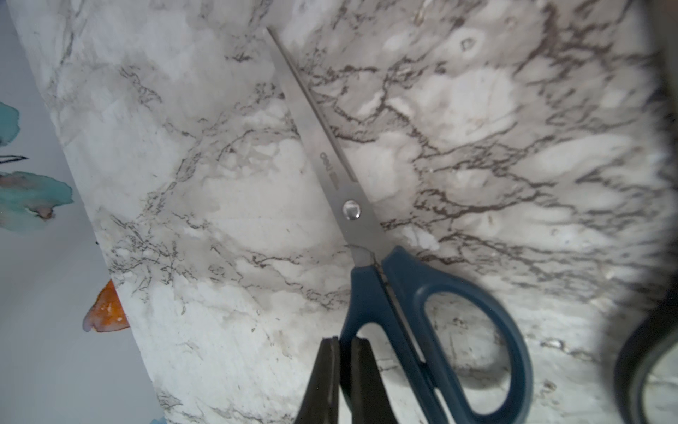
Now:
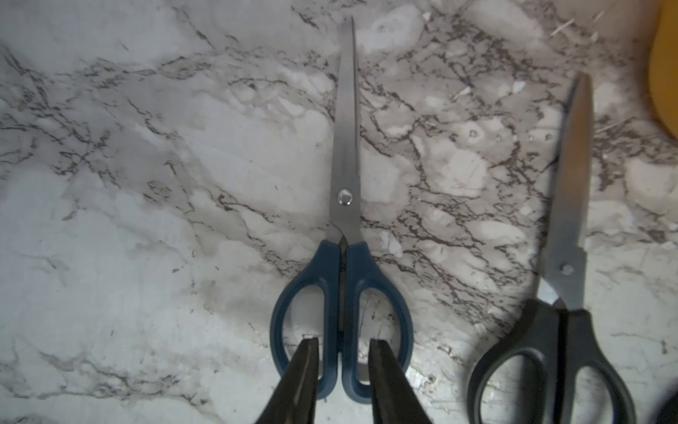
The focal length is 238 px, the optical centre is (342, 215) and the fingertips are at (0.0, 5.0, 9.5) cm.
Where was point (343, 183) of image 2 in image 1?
[342, 196]
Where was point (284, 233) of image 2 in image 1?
[312, 269]
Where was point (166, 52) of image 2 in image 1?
[174, 162]
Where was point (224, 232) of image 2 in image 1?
[269, 287]
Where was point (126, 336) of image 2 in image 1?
[247, 388]
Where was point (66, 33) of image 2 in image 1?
[129, 187]
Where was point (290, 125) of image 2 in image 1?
[272, 166]
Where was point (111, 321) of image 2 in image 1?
[234, 378]
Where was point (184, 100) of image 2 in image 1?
[198, 192]
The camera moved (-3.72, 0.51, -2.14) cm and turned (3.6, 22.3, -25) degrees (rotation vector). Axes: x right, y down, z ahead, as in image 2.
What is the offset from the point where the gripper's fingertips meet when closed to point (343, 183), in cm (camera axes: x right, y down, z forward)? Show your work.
Same point in image 1: (342, 196)
Lens distortion: small
With the camera's turn undone = (342, 196) rotated by (-3.6, -22.3, 25) degrees = (253, 191)
Shift in x = 253 − 343 = -90 px
Pixels from centre = 253 − 342 = -89 px
Depth = (focal length × move right − pixels from centre × move ahead) ÷ shift = (238 × (-3.72) − (-89) × (-2.14)) ÷ (-90) = (-885.36 − 190.46) ÷ (-90) = -1075.82 ÷ (-90) = 12.0 cm
Right of the camera = (x − centre x) × depth ÷ focal length = (343 − 342) × 12.0 ÷ 238 = 0.1 cm
Down from the camera = (y − centre y) × depth ÷ focal length = (183 − 215) × 12.0 ÷ 238 = -1.6 cm
Offset = (right, down, depth) − fingertips = (0.1, -1.6, 12.0) − (0.0, 5.0, 9.5) = (0.1, -6.6, 2.5) cm
Would closing now pinch that exact spot? no
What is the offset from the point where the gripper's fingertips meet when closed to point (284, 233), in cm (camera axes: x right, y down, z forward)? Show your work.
Same point in image 1: (312, 269)
Lens distortion: small
With the camera's turn undone = (312, 269) rotated by (-3.6, -22.3, 25) degrees = (180, 251)
Shift in x = 180 − 284 = -104 px
Pixels from centre = 180 − 342 = -162 px
Depth = (focal length × move right − pixels from centre × move ahead) ÷ shift = (238 × (-3.72) − (-162) × (-2.14)) ÷ (-104) = (-885.36 − 346.68) ÷ (-104) = -1232.04 ÷ (-104) = 11.8 cm
Right of the camera = (x − centre x) × depth ÷ focal length = (284 − 342) × 11.8 ÷ 238 = -2.9 cm
Down from the camera = (y − centre y) × depth ÷ focal length = (233 − 215) × 11.8 ÷ 238 = 0.9 cm
Offset = (right, down, depth) − fingertips = (-2.9, 0.9, 11.8) − (0.0, 5.0, 9.5) = (-2.9, -4.1, 2.3) cm
Would closing now pinch that exact spot? no
